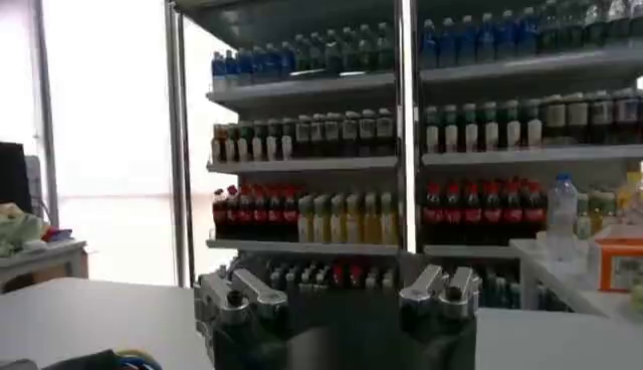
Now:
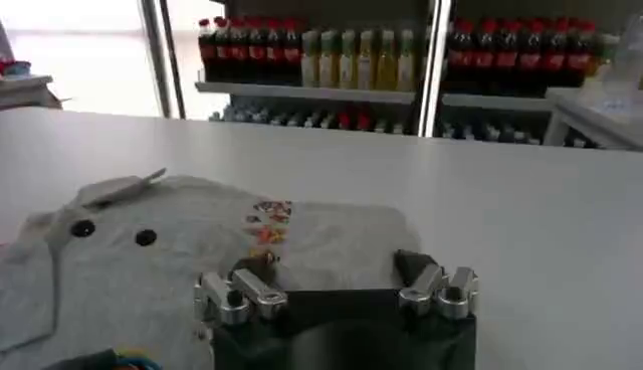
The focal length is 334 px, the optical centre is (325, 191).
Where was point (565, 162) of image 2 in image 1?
[492, 322]
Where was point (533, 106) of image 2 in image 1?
[503, 253]
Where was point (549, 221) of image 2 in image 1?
out of view
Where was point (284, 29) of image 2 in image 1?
[284, 195]
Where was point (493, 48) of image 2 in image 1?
[460, 206]
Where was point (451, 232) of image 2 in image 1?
out of view
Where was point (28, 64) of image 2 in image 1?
[70, 231]
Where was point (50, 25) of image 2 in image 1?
[94, 192]
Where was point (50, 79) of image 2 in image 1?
[85, 244]
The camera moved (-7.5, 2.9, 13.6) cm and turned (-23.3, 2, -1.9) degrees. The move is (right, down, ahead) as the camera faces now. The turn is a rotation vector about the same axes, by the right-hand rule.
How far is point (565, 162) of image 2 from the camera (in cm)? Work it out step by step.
Same point in image 1: (492, 322)
Lens distortion: small
Corrected for the turn = (492, 322) rotated by (23.3, -2, 1.9) degrees = (465, 184)
Shift in x = 465 - 565 = -100 px
Pixels from centre = 465 - 325 = 140 px
Depth = (focal length * move right - pixels from centre * move ahead) / shift = (334 * (-7.5) - 140 * 13.6) / (-100) = (-2505 - 1904) / (-100) = -4409 / (-100) = 44.1 cm
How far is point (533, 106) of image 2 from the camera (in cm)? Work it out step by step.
Same point in image 1: (503, 253)
Lens distortion: small
Corrected for the turn = (503, 253) rotated by (23.3, -2, 1.9) degrees = (489, 121)
Shift in x = 489 - 533 = -44 px
Pixels from centre = 489 - 325 = 164 px
Depth = (focal length * move right - pixels from centre * move ahead) / shift = (334 * (-7.5) - 164 * 13.6) / (-44) = (-2505 - 2230.4) / (-44) = -4735.4 / (-44) = 107.6 cm
